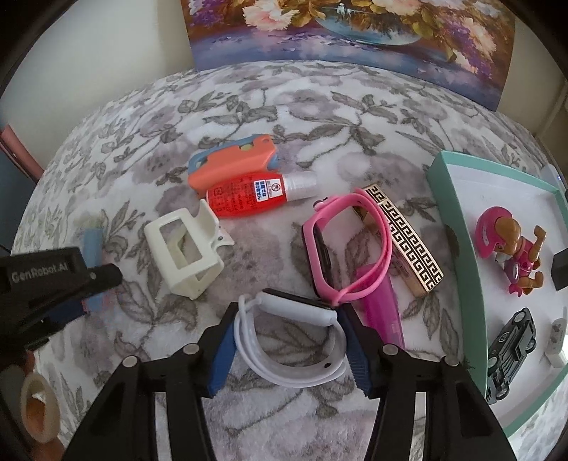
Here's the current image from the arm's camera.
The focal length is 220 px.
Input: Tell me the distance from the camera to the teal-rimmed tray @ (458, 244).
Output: about 11.5 centimetres
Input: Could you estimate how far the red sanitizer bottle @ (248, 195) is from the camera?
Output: about 13.6 centimetres
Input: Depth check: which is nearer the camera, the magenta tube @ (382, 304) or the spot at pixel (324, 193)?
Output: the magenta tube @ (382, 304)
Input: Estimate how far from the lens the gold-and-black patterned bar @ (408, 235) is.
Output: about 12.1 centimetres
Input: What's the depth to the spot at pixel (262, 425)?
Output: about 9.9 centimetres
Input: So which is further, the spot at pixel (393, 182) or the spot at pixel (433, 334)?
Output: the spot at pixel (393, 182)
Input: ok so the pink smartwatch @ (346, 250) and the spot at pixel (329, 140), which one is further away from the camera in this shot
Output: the spot at pixel (329, 140)
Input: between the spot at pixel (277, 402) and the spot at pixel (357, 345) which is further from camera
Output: the spot at pixel (277, 402)
